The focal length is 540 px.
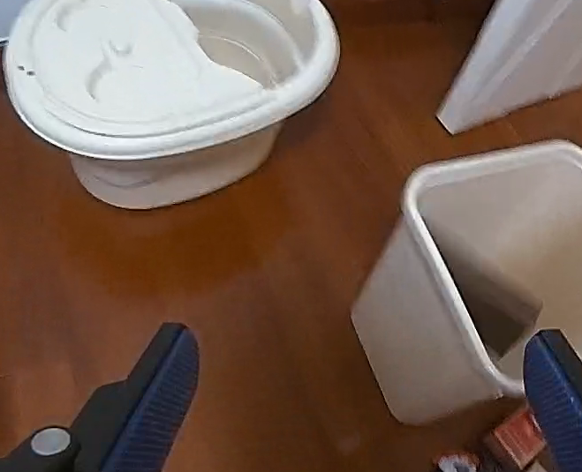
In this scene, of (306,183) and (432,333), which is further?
(306,183)

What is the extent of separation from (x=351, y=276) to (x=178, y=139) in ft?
0.96

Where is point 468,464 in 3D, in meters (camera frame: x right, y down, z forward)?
(0.197, 0.268, 0.566)

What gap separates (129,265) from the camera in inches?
25.19

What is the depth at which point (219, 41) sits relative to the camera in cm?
73.8

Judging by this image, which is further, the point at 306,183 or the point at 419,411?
the point at 306,183

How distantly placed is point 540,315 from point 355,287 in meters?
0.23

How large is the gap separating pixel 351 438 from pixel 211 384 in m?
0.17

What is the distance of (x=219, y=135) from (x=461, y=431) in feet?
1.44

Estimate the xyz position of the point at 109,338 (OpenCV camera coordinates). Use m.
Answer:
(-0.208, 0.118, 0.594)

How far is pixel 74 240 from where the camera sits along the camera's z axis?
642 mm

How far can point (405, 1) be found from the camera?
89.0 cm

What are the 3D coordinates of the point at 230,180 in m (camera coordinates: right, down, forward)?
(-0.078, -0.071, 0.696)

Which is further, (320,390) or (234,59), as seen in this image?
(234,59)

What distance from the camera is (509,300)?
586 millimetres

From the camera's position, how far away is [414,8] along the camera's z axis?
35.87 inches

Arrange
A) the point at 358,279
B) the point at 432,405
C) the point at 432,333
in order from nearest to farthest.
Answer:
the point at 432,333, the point at 432,405, the point at 358,279

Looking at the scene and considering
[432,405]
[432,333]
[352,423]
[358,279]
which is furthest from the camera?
[358,279]

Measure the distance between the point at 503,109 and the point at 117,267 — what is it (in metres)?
0.66

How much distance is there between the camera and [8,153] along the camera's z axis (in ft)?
2.22

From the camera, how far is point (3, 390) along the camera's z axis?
540 mm

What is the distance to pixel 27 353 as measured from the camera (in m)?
0.56

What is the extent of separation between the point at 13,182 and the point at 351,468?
551 millimetres
